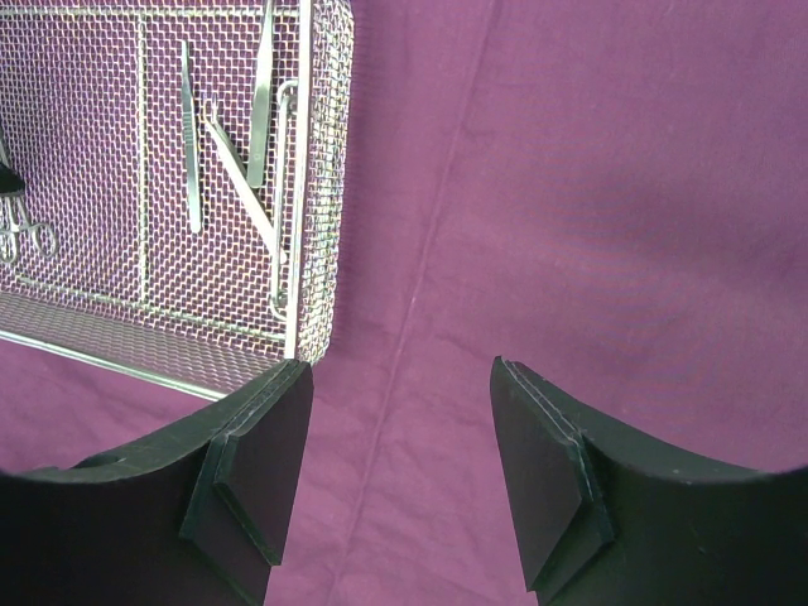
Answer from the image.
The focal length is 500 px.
Along the gripper's axis, how far is the thin silver instrument at [261, 95] ahead of the jaws, in centimeters? Use a full sentence. In the pointing direction, the distance still to close between the jaws and the thin silver instrument at [261, 95] is 22.1 cm.
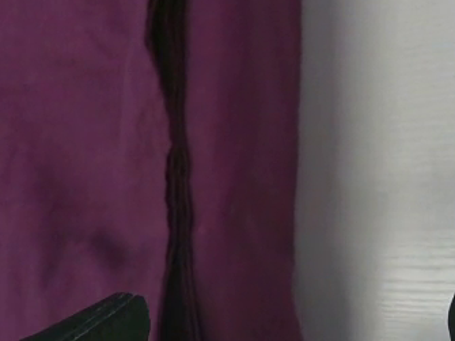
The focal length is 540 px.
Along the gripper's axis, how far is the cloth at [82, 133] ahead of the jaws, in centimeters? Use a full sentence. In the pointing direction, the distance still to close between the jaws and the cloth is 14.5 cm.
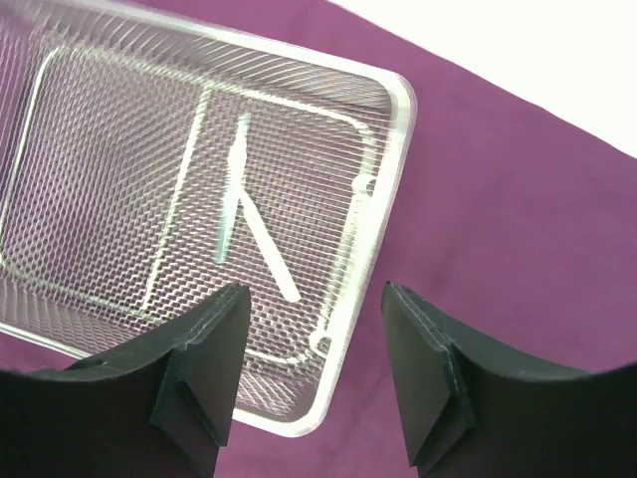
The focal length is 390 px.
Along the gripper's axis, how far is the cloth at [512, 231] ahead of the jaws, in centimeters? Use a full sentence. In the pointing direction, the distance still to close between the jaws and the cloth is 12.2 cm.
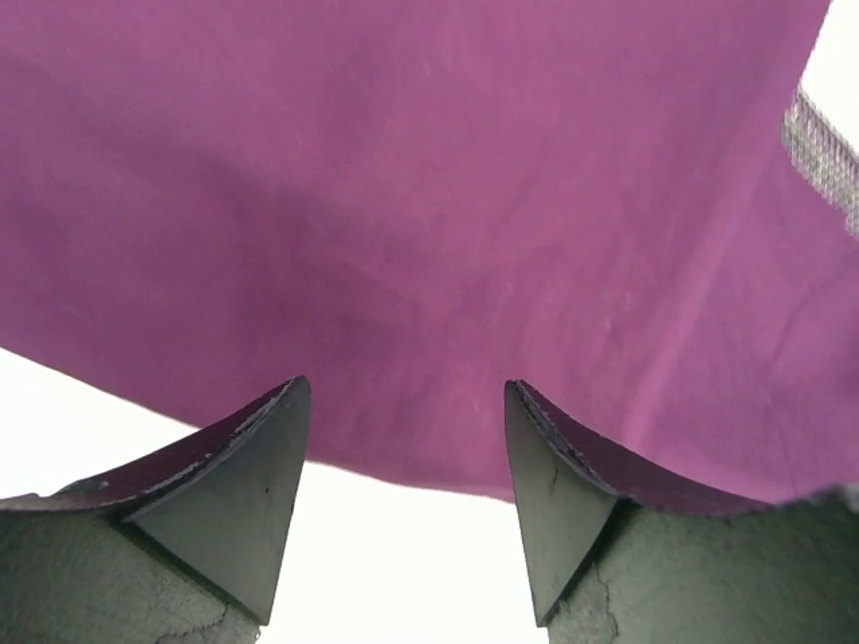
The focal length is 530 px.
Along the gripper's axis, how far is the cloth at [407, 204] ahead of the jaws, in centimeters? Use a full sentence. In the pointing direction, the distance still to close between the jaws and the cloth is 8.9 cm.
